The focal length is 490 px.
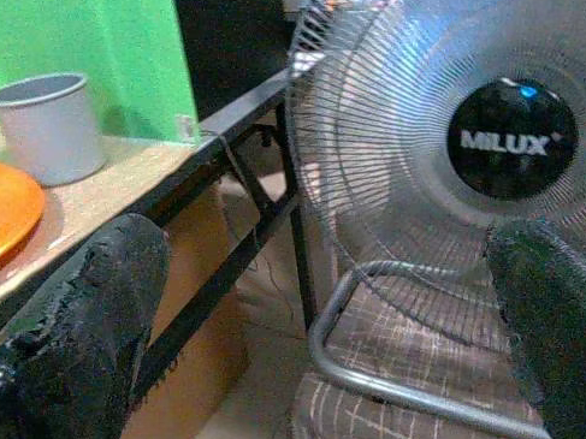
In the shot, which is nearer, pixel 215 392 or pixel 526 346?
pixel 526 346

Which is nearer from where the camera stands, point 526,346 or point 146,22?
point 526,346

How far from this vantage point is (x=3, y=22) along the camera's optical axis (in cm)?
48.9

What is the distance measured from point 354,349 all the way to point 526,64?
1.260 ft

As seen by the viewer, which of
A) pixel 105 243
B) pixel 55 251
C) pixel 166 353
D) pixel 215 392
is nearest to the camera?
pixel 105 243

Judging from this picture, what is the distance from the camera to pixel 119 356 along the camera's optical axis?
7.6cm

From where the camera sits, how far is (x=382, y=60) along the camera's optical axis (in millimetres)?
380

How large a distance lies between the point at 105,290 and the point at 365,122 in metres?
0.36

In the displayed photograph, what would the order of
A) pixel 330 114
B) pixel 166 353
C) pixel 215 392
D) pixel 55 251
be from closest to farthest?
pixel 55 251 → pixel 330 114 → pixel 166 353 → pixel 215 392

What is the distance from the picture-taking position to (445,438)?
486 mm

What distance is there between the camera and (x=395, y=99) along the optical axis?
1.257 feet

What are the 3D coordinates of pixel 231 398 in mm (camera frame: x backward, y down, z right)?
(-997, 363, -125)

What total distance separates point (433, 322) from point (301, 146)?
0.21 metres

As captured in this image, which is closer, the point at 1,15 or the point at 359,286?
the point at 1,15

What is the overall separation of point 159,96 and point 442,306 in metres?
0.33

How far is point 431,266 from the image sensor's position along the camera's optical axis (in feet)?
1.39

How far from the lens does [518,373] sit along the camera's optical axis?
90 millimetres

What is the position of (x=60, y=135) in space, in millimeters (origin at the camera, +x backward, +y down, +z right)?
(-405, -71, -196)

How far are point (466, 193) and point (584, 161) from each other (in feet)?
0.27

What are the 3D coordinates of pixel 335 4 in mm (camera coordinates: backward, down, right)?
(-400, -181, 35)

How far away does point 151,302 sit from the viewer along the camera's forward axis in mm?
91

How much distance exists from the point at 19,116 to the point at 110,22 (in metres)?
0.12

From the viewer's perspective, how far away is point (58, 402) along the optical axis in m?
0.06
